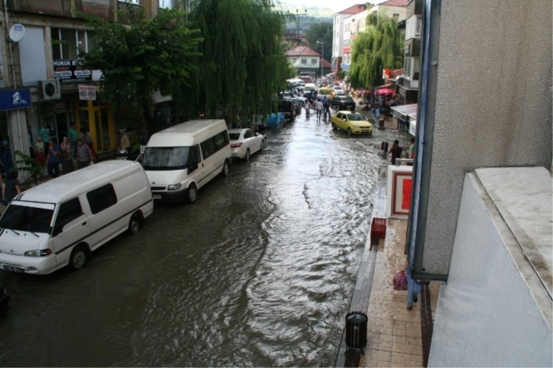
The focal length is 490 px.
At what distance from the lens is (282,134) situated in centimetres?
3112

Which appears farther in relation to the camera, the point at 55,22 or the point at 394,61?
the point at 394,61

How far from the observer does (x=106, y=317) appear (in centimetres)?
870

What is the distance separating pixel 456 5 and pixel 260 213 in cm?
1105

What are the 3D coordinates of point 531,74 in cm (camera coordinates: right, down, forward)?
(206, -89, 397)

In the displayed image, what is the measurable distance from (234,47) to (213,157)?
714 cm

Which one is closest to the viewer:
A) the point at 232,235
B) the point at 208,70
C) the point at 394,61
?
the point at 232,235

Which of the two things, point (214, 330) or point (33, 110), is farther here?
point (33, 110)

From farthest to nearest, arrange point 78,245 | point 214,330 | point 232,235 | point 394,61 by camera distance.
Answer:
point 394,61 → point 232,235 → point 78,245 → point 214,330

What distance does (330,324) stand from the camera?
8.49 m

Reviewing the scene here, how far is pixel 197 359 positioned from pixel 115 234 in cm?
538

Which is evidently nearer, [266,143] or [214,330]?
[214,330]

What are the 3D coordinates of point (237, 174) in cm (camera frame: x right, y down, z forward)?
(-159, -40, 1989)

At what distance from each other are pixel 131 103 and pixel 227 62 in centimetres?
576

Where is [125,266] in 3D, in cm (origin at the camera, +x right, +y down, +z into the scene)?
(-333, 183, 1084)

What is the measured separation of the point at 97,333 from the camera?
816cm

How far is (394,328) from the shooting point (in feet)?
26.5

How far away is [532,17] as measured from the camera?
3.88 m

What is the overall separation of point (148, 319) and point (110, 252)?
3.55 metres

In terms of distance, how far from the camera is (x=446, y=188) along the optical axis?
4.21m

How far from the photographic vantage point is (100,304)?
9.14 metres

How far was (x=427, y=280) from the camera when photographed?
444 centimetres

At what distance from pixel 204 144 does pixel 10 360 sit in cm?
1049
